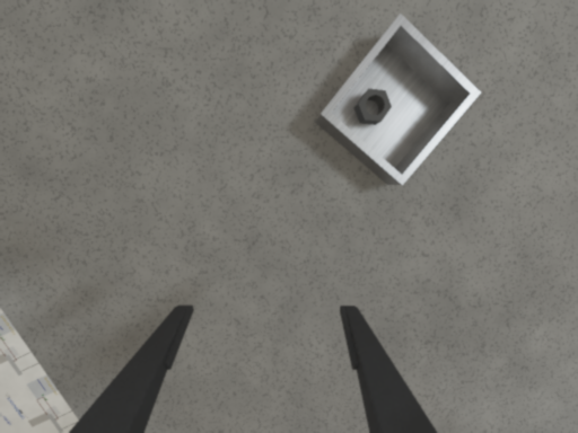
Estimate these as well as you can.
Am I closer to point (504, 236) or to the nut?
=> nut
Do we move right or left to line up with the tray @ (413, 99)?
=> right
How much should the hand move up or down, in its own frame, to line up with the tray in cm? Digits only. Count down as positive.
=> -8.0
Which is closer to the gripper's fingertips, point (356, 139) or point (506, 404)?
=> point (356, 139)
